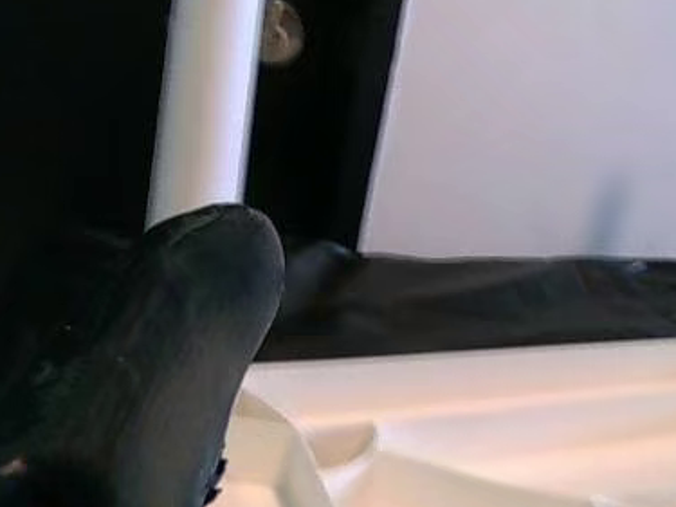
Pixel 110,383 has a depth from the camera of seven centimetres.
Pixel 597,58 has a depth from the camera of sixty-one centimetres.
Pixel 204,320 has a depth from the camera of eight centimetres.
Pixel 575,62 has a depth from the camera of sixty-one centimetres.
Pixel 464,138 has a depth from the camera of sixty-one centimetres.
